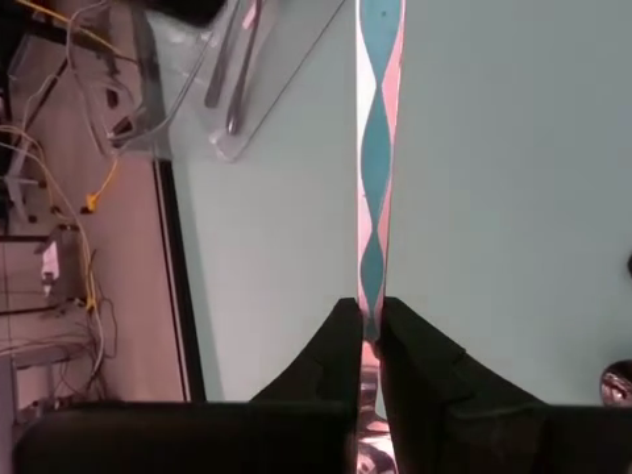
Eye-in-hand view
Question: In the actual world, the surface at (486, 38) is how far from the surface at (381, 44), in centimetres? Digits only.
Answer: 19.1

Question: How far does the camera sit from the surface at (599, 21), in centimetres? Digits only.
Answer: 19.7

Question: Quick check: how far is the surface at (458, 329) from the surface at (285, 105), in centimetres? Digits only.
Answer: 22.0

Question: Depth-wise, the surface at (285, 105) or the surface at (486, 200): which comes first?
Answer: surface at (486, 200)

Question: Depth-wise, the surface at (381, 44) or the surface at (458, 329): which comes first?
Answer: surface at (381, 44)

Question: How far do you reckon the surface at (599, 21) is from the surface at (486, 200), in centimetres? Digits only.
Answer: 9.8

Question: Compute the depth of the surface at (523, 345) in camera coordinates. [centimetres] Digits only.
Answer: 21.9

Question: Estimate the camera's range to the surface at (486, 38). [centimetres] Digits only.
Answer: 23.4

